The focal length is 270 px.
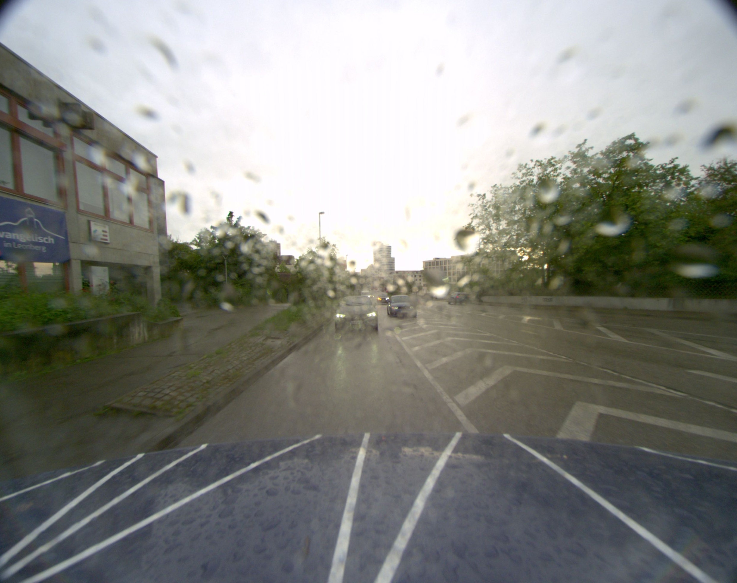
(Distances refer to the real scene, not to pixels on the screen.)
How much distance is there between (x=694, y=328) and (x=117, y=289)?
20546mm

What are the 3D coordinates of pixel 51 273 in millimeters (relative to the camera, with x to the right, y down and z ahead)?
(-9109, -504, 7785)

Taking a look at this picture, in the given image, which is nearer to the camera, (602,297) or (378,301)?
(602,297)

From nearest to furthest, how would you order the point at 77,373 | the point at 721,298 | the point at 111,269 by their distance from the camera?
the point at 77,373, the point at 111,269, the point at 721,298

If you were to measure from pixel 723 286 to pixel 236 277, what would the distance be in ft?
94.0

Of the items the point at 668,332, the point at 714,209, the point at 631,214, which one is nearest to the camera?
the point at 668,332

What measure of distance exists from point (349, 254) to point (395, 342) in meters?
52.0

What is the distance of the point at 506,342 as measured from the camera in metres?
8.62

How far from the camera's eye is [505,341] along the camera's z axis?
876 centimetres

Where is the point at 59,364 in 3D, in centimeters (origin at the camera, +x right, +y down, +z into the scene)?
(-592, 139, 515)

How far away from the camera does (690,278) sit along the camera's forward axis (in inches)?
610

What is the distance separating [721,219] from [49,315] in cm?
2649

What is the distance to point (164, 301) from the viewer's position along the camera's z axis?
40.1ft

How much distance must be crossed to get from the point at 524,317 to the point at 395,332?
9.68m

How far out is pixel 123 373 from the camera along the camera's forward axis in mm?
5275

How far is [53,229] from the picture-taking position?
25.2 feet

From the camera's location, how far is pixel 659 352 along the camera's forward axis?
6.70 meters

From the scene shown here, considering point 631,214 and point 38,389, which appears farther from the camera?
point 631,214

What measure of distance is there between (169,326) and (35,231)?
3.91 metres

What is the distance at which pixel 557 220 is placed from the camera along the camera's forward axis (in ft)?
73.1

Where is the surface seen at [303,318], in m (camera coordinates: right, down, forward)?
(-3.14, 1.30, 13.04)

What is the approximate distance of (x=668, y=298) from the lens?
49.3 ft

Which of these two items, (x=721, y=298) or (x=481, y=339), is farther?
(x=721, y=298)
